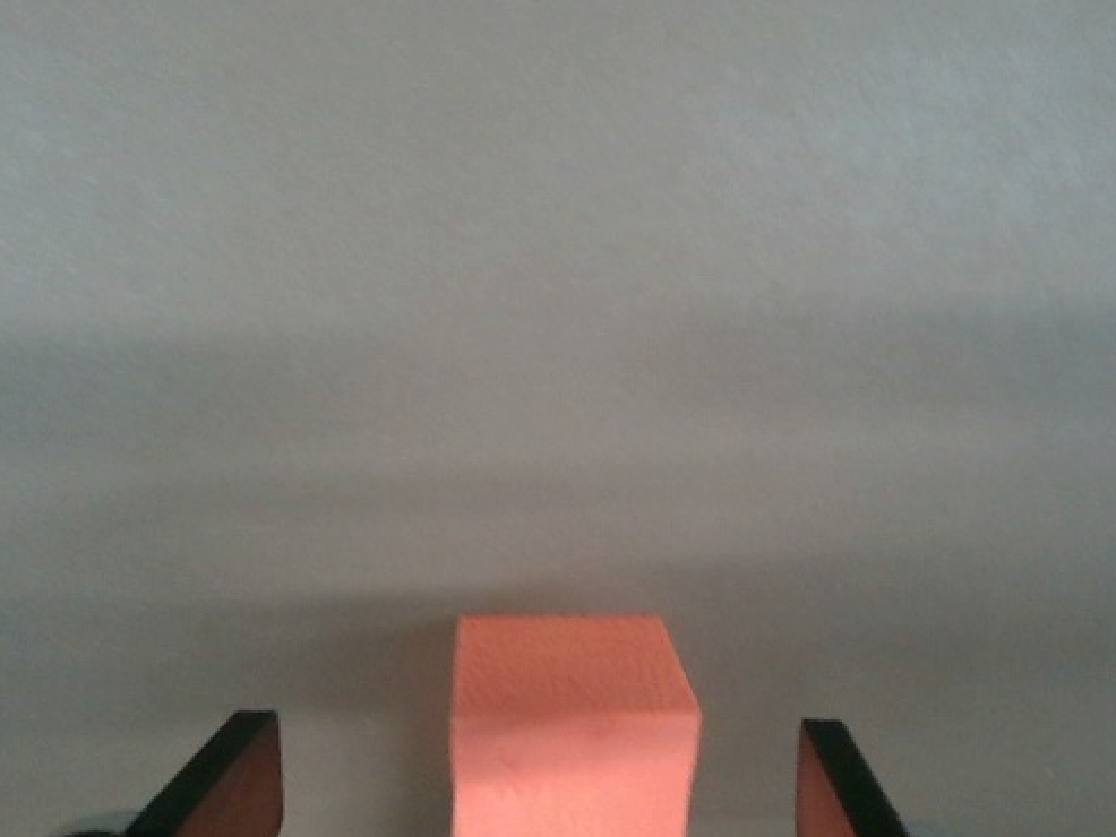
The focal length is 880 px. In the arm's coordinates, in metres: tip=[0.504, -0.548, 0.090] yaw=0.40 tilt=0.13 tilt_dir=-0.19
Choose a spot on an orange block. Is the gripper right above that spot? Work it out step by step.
Orange block: pixel (569, 779)
Going straight down, the gripper lands at: (524, 601)
Gap right in the picture ≈ 0.007 m
Gap up in the picture ≈ -0.024 m
Picture right, in the arm's axes = (cos(yaw), sin(yaw)) = (cos(0.40), sin(0.40)) = (0.921, 0.389)
Picture up, in the arm's axes = (-sin(yaw), cos(yaw)) = (-0.389, 0.921)
Move = gap right * picture right + gap up * picture up = 0.007 * (0.921, 0.389) + (-0.024) * (-0.389, 0.921) = (0.016, -0.019) m
Target = tip + move = (0.504, -0.548) + (0.016, -0.019) = (0.520, -0.567) m
Distance to move = sqrt(0.016^2 + (-0.019)^2) = 0.025 m
Lined up (within 0.02 m)? 0.025 >= 0.02, so no
